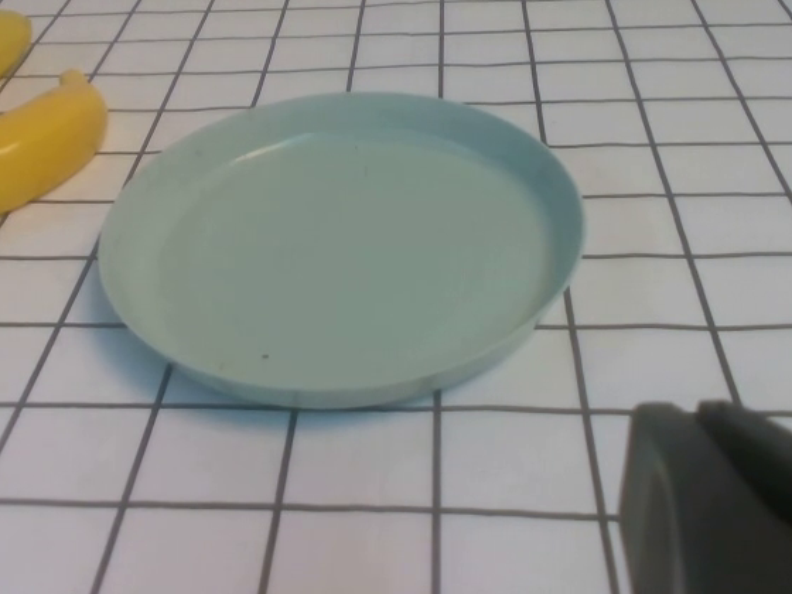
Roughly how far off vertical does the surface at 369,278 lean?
about 88 deg
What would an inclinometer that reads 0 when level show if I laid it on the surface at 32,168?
about 83 deg
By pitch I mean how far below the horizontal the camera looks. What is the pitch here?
about 42 deg
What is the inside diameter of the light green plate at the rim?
about 19 centimeters
